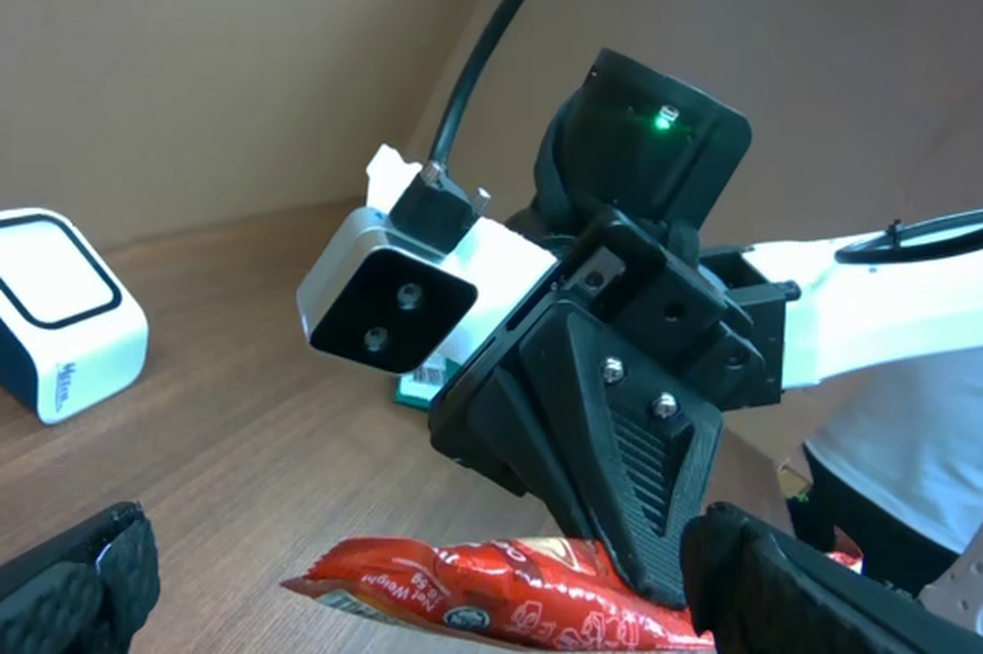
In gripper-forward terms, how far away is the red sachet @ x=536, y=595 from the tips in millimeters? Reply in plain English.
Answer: It's 7mm.
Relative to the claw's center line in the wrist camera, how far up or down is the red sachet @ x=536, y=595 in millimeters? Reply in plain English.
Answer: Should be 22mm down.
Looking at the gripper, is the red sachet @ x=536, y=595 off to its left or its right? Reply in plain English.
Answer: Right!
